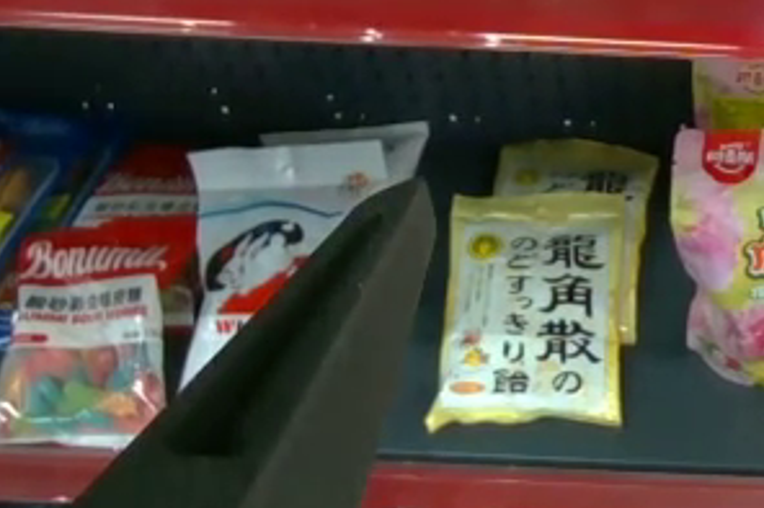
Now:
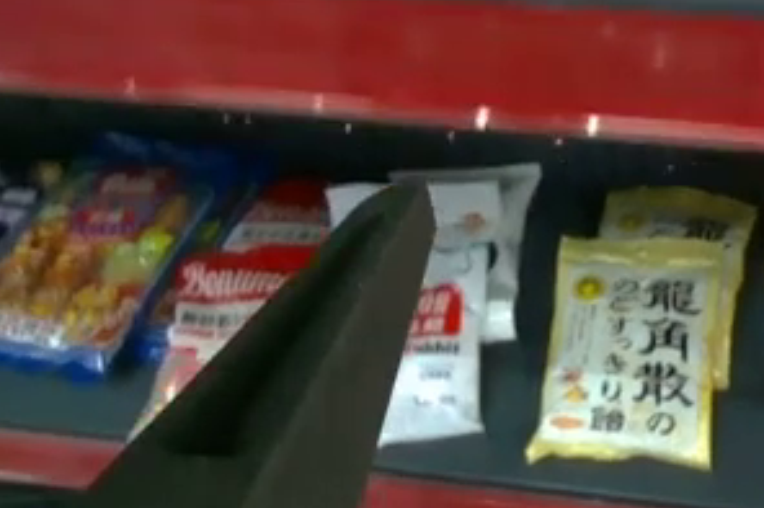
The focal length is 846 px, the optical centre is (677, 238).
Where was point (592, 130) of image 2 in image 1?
[459, 45]
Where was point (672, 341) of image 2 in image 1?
[575, 297]
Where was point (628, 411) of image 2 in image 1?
[532, 371]
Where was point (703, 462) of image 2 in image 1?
[613, 419]
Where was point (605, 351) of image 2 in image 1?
[504, 311]
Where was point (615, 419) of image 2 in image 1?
[519, 380]
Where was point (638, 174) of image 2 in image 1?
[533, 129]
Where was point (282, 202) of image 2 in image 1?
[141, 173]
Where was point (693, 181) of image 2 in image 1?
[590, 133]
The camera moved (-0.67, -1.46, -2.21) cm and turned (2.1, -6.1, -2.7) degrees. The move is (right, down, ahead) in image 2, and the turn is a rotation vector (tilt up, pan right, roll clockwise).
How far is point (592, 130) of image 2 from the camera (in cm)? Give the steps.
In image 1: (459, 45)
Lens distortion: small
With the camera's turn undone = (459, 45) rotated by (-2.1, 6.1, 2.7) degrees = (562, 73)
Parallax in y = 73 − 130 = -57 px
Pixels from centre = 73 − 238 = -165 px
Depth = (focal length × move down − pixels from centre × move ahead) ÷ parallax = (846 × (-1.46) − (-165) × (-2.21)) ÷ (-57) = (-1235.16 − 364.65) ÷ (-57) = -1599.81 ÷ (-57) = 28.1 cm
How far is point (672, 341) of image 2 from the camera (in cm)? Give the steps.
In image 1: (575, 297)
Lens distortion: small
With the camera's turn undone = (575, 297) rotated by (-2.1, 6.1, 2.7) degrees = (662, 325)
Parallax in y = 325 − 341 = -16 px
Pixels from centre = 325 − 238 = 87 px
Depth = (focal length × move down − pixels from centre × move ahead) ÷ parallax = (846 × (-1.46) − 87 × (-2.21)) ÷ (-16) = (-1235.16 − (-192.27)) ÷ (-16) = -1042.89 ÷ (-16) = 65.2 cm
